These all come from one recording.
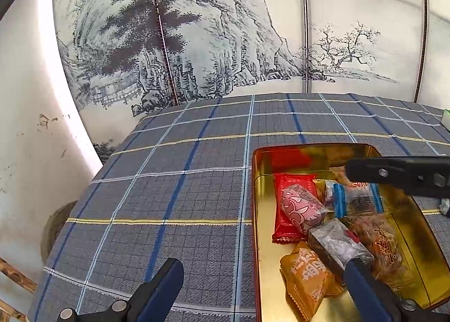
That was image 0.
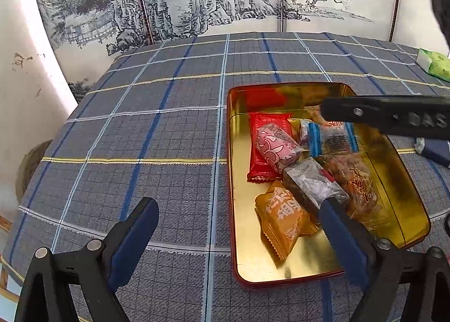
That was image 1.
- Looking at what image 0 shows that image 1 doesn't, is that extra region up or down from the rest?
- up
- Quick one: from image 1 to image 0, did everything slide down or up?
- down
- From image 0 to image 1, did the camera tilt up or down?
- down
